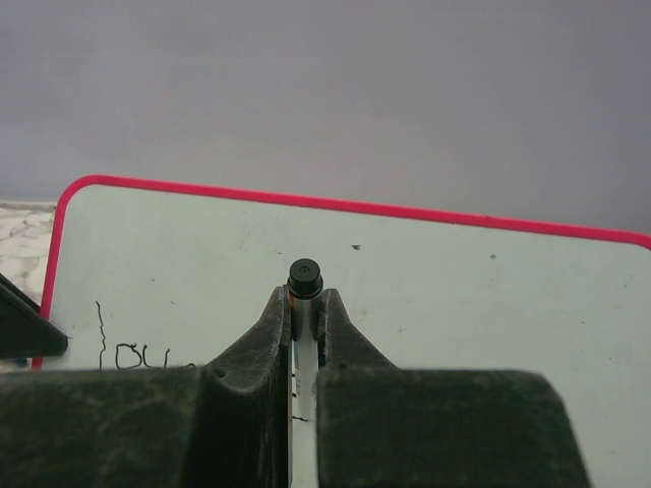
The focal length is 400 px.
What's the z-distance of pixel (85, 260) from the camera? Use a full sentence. Along the camera's viewing axis, pixel (85, 260) is 240 millimeters out.
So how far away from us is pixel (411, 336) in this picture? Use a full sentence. The z-distance from the camera to pixel (411, 336) is 205 millimeters.
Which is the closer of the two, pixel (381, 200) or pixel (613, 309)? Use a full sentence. In this photo, of pixel (381, 200) and pixel (613, 309), the one closer to the camera is pixel (613, 309).
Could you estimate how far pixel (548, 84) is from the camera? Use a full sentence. Judging by eye, pixel (548, 84) is 497 millimeters from the camera.
